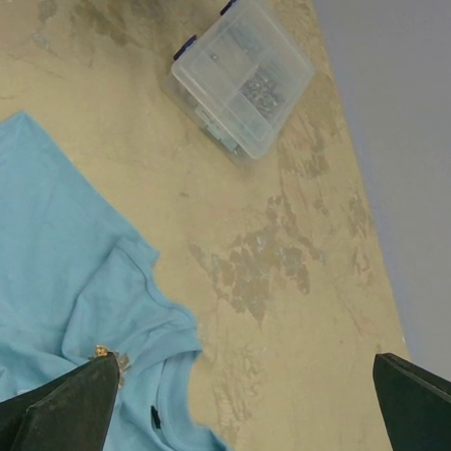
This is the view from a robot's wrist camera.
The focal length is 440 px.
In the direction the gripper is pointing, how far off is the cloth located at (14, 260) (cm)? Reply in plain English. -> 16.6 centimetres or so.
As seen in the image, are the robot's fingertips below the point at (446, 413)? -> No.
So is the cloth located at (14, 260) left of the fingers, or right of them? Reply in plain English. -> From what I can see, left.
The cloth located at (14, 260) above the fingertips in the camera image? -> Yes.
